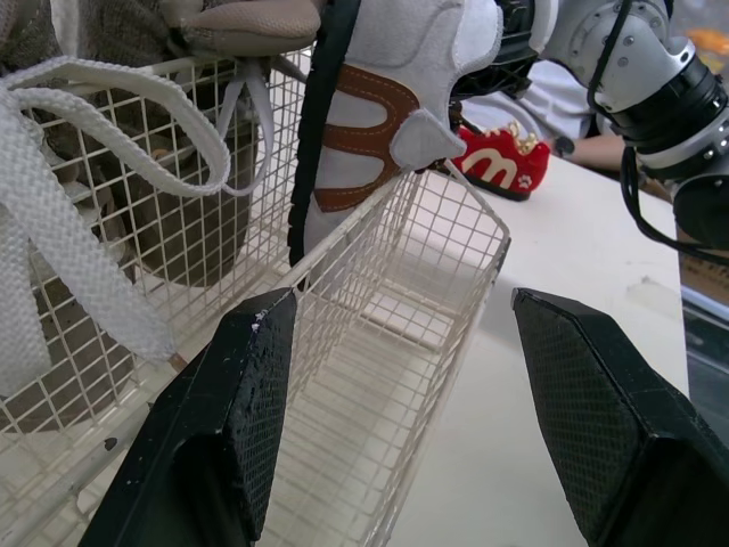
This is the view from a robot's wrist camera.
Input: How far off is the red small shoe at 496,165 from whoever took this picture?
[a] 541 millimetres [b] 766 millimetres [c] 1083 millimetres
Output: [a] 541 millimetres
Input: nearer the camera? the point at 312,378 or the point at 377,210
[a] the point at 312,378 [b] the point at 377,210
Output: [b] the point at 377,210
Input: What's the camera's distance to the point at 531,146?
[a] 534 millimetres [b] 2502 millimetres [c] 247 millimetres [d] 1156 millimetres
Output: [a] 534 millimetres
